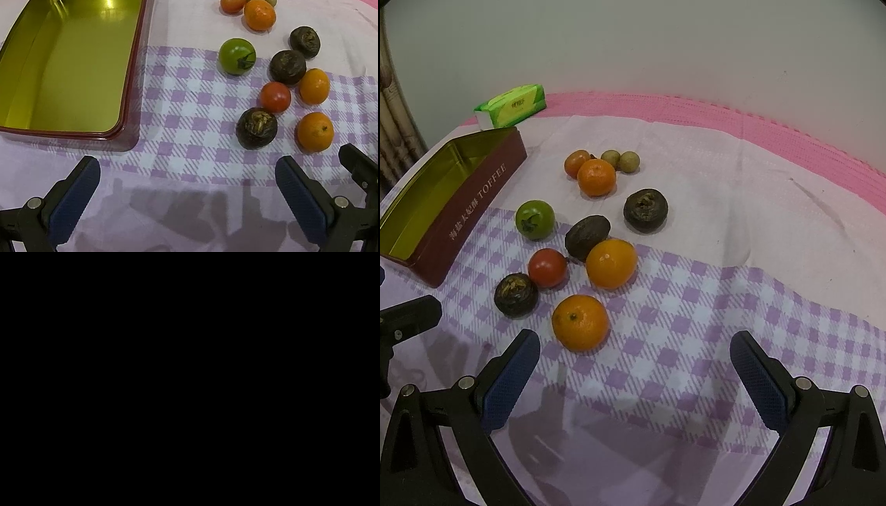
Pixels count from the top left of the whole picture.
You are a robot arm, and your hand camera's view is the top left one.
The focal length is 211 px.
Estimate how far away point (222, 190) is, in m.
0.167
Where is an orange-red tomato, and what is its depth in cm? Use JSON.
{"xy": [232, 1], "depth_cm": 24.1}
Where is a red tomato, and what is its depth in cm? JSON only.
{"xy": [275, 97], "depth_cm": 18.0}
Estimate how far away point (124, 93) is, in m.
0.149
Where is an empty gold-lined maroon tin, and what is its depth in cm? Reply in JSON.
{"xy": [66, 56], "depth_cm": 22.5}
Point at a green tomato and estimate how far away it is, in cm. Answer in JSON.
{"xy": [237, 56], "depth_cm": 19.4}
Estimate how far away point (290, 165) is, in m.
0.093
